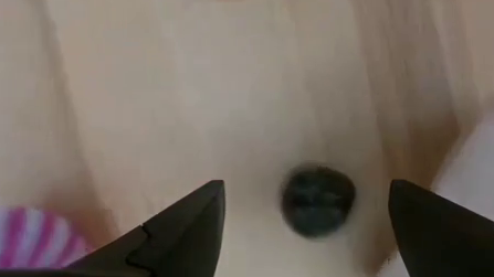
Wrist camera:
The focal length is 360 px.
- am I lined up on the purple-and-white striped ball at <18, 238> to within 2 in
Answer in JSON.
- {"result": false}
